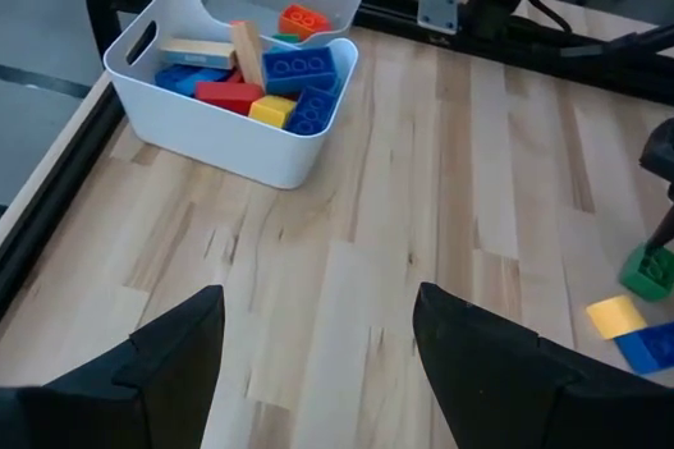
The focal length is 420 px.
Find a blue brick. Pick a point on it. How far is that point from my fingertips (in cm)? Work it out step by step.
Where the fingertips would meet: at (317, 307), depth ≈ 11.0 cm
Blue brick: at (298, 69), depth ≈ 38.3 cm
Forward = object depth − fingertip depth = 38.3 − 11.0 = 27.3 cm
Right of the fingertips ≈ 0.8 cm
Down from the fingertips ≈ -17.2 cm
Straight-line distance = √(forward² + right² + down²) = √(27.3² + 0.8² + (-17.2)²) = 32.3 cm
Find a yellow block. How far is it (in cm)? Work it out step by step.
Location: (617, 319)
Edge pixels: (610, 298), (622, 334)
Span in the image = √((622 − 610)² + (334 − 298)²) = 38 px
Physical span ≈ 3.0 cm
Distance = focal length × physical span ÷ span in the image = 420 × 3.0 ÷ 38 = 33.2 cm
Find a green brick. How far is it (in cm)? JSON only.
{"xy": [649, 274], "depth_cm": 36.6}
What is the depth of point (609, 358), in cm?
34.4
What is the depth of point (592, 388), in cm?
5.7
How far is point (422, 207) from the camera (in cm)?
40.0
